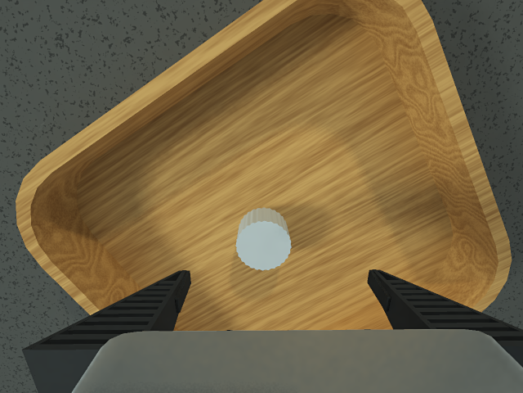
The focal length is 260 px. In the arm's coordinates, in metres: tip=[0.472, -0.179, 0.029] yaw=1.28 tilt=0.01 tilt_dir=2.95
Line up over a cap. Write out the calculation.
Cap: pixel (263, 239)
Where the gripper would land: (274, 236)
Error right in the picture ≈ -0.007 m
Error up in the picture ≈ -0.002 m
Picture right, in the arm's axes = (cos(yaw), sin(yaw)) = (cos(1.28), sin(1.28)) = (0.287, 0.958)
Picture up, in the arm's axes = (-sin(yaw), cos(yaw)) = (-0.958, 0.287)
Move = error right × picture right + error up × picture up = -0.007 × (0.287, 0.958) + (-0.002) × (-0.958, 0.287) = (0.000, -0.007) m
Target = tip + move = (0.472, -0.179) + (0.000, -0.007) = (0.472, -0.186) m
Distance to move = √(0.000² + (-0.007)²) = 0.007 m
Lined up before moving (within 0.02 m)? 0.007 < 0.02, so yes
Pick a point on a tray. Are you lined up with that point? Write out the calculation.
Tray: pixel (293, 146)
Where the gripper would land: (274, 236)
Error right in the picture ≈ 0.013 m
Error up in the picture ≈ 0.052 m
Picture right, in the arm's axes = (cos(yaw), sin(yaw)) = (cos(1.28), sin(1.28)) = (0.287, 0.958)
Picture up, in the arm's axes = (-sin(yaw), cos(yaw)) = (-0.958, 0.287)
Move = error right × picture right + error up × picture up = 0.013 × (0.287, 0.958) + 0.052 × (-0.958, 0.287) = (-0.046, 0.027) m
Target = tip + move = (0.472, -0.179) + (-0.046, 0.027) = (0.426, -0.152) m
Distance to move = √((-0.046)² + 0.027²) = 0.053 m
Lined up (within 0.02 m)? 0.053 ≥ 0.02, so no
